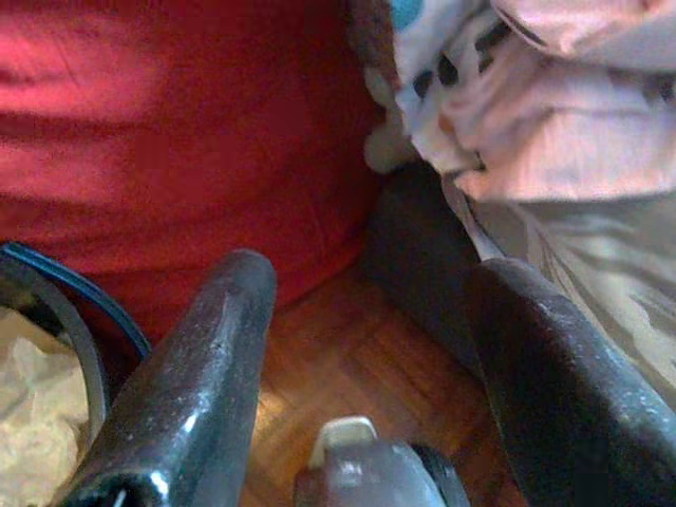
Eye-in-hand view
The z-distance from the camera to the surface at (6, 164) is 23.4 centimetres.
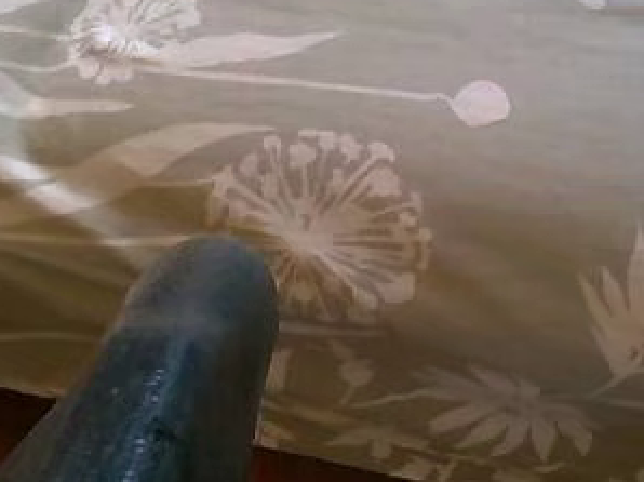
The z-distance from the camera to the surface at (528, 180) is 31.6 centimetres.
